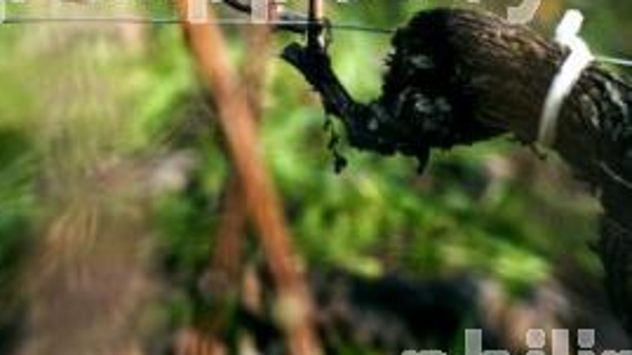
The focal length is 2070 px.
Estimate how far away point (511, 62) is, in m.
1.190
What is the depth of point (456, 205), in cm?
168.2
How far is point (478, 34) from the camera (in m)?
1.197
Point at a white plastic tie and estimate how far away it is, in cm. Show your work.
Position in the image: (565, 74)
Endpoints: (546, 146), (579, 12)
Size in the image = sqrt((579 - 546)**2 + (146 - 12)**2) = 138 px
Actual size ~ 7.8 cm
Depth = focal length * actual size / size in the image = 2070 * 7.8 / 138 = 117.0 cm
